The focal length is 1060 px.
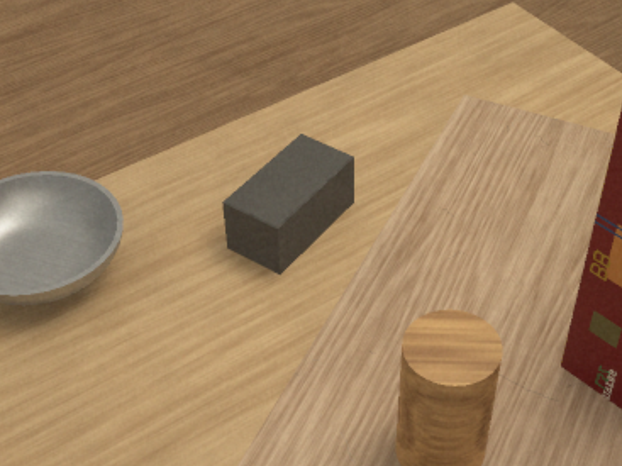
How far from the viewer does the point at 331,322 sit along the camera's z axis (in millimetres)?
540

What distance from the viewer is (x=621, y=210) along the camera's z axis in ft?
1.423

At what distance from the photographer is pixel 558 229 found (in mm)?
587

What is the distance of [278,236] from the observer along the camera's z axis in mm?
547

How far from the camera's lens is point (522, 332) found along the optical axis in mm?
532
